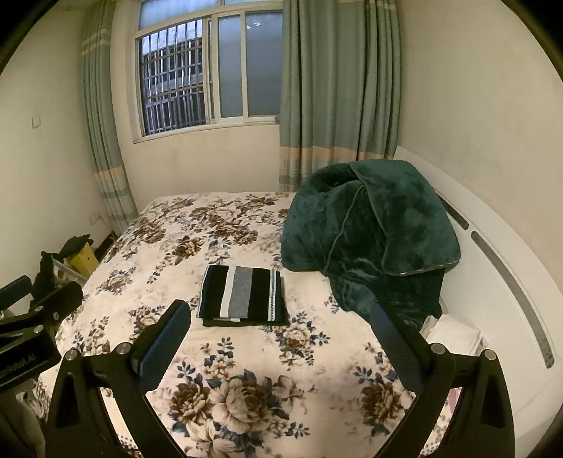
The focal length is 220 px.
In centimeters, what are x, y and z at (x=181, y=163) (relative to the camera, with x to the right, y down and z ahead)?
(-81.7, -61.5, 158.7)

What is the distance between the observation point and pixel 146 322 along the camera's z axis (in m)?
0.676

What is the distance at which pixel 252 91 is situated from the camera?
1344 mm

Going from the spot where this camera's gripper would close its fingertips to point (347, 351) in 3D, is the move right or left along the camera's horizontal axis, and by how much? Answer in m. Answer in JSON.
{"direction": "right", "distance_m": 0.222}

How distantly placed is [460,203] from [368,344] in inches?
28.75

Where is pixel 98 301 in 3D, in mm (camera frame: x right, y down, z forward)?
(-848, 295, 717)

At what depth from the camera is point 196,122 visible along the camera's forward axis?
1543 millimetres

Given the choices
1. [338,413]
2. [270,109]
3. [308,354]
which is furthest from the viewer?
[270,109]

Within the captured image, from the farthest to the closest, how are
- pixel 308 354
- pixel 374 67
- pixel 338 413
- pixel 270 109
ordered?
pixel 270 109 > pixel 374 67 > pixel 308 354 > pixel 338 413

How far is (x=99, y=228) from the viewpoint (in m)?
1.615

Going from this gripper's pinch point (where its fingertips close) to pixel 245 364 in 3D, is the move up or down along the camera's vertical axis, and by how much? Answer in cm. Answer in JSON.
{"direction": "down", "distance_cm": 35.8}

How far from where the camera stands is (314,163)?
1.540 metres

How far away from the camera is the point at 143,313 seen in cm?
70.5

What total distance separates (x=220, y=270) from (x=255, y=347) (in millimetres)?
312

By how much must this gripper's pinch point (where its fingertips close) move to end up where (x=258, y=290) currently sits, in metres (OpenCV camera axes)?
(-0.076, 0.149, 0.613)

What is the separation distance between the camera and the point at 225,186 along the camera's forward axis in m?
1.707

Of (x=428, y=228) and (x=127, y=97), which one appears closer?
(x=428, y=228)

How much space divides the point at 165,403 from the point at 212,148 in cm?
161.7

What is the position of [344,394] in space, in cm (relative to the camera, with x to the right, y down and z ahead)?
(19.1, 46.1, 49.6)

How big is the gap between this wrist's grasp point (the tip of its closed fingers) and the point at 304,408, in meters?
0.564

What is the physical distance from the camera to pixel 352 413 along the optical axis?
0.441 metres

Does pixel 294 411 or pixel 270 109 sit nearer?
pixel 294 411

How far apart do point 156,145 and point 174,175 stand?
32.0 centimetres

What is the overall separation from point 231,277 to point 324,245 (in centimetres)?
38.1

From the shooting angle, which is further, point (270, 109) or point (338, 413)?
point (270, 109)

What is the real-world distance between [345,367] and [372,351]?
0.113m

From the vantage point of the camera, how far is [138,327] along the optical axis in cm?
64.9
